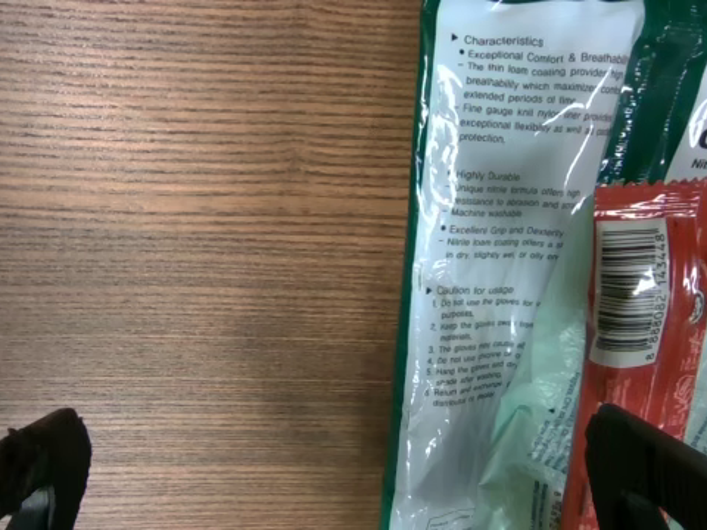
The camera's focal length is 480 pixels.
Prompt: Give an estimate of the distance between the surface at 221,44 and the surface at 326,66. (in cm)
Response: approximately 2.9 cm

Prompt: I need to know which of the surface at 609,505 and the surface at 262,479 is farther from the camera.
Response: the surface at 262,479

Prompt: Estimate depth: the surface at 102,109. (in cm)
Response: approximately 13.1 cm

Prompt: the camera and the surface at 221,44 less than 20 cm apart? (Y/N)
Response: Y

